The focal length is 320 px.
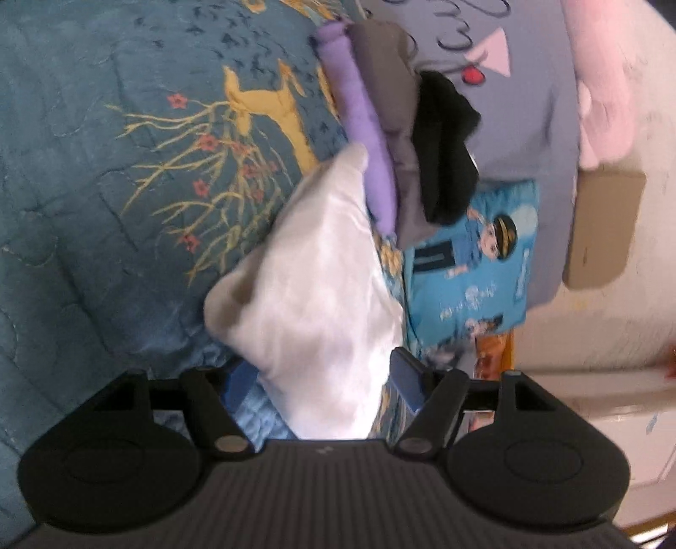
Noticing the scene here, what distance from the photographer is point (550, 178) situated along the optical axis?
55.0cm

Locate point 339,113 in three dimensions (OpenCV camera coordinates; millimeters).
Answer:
(13, -165, 286)

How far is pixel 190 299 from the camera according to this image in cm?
12.3

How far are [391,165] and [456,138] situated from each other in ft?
0.248

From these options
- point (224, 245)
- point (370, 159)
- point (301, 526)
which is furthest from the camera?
point (370, 159)

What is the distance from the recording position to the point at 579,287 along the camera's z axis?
73.1 cm

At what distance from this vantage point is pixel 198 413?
71 mm

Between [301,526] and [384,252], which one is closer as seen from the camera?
[301,526]

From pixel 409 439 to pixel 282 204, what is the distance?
155mm

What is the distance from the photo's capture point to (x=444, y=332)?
650mm

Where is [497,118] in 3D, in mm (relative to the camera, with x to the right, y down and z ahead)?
(334, -317, 499)

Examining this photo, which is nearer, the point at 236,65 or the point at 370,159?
the point at 236,65

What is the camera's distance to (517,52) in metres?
0.406

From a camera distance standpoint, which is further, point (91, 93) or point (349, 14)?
point (349, 14)

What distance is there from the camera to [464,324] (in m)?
0.656

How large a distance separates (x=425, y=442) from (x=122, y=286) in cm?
10.5

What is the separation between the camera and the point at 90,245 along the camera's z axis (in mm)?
84

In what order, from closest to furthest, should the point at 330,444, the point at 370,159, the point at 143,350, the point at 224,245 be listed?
the point at 330,444 → the point at 143,350 → the point at 224,245 → the point at 370,159

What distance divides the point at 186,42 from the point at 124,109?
5.8cm

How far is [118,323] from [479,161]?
65.5cm

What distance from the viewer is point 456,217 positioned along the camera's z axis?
12.58 inches

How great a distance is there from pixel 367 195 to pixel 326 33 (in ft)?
0.598

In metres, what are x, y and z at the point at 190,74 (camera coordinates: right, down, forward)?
(-0.065, -0.098, 0.119)
